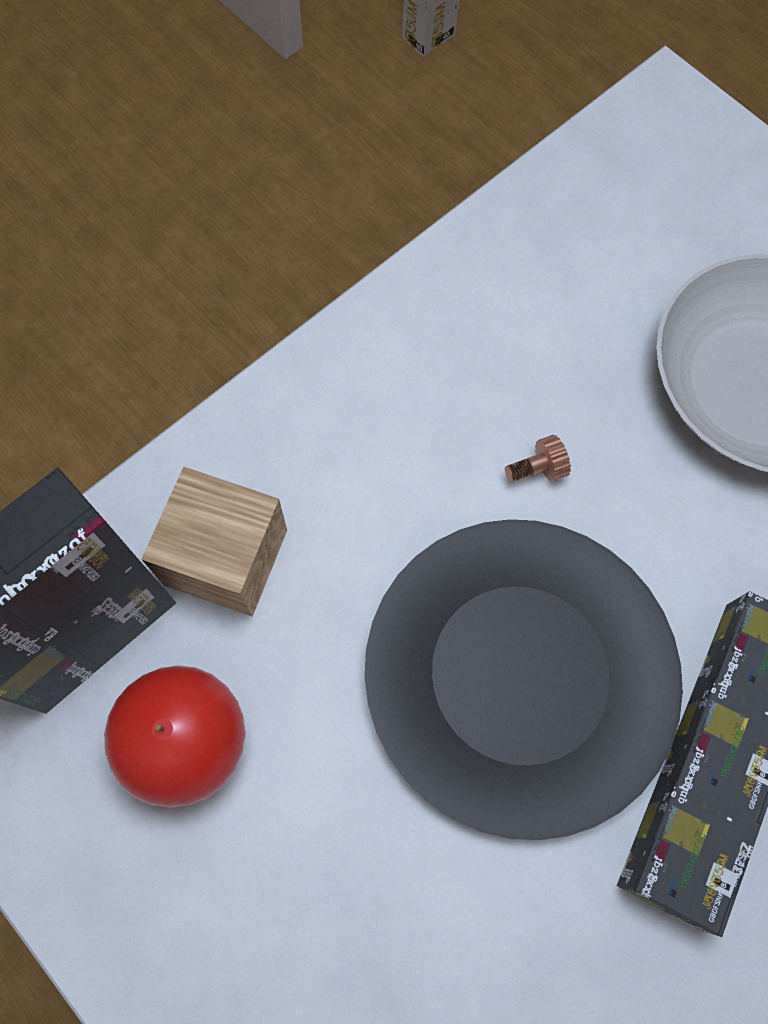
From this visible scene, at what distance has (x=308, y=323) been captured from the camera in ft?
2.04

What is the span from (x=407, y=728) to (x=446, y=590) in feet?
0.29

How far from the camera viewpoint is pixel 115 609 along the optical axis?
48.7 cm

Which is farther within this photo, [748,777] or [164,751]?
[748,777]

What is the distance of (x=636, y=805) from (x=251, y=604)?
0.26 meters

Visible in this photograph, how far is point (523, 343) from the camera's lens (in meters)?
0.62

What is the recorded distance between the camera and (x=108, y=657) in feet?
1.76

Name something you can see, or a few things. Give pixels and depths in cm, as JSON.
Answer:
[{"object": "bolt", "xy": [543, 461], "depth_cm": 56.9}, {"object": "cube", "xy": [216, 541], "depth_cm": 50.5}]

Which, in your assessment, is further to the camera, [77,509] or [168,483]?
[168,483]

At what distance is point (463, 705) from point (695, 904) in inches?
6.38

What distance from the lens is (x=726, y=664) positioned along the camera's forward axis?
1.678ft

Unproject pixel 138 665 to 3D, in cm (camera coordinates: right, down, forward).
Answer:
(-15.0, 9.4, 54.0)

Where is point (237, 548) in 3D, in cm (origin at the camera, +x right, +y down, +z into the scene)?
(-8.3, 2.1, 50.4)

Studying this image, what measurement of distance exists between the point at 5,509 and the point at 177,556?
0.12 m

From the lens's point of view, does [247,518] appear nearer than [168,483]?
Yes

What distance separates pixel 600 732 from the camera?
0.53 meters

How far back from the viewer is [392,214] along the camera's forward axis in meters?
1.59

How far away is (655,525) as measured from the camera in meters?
0.58
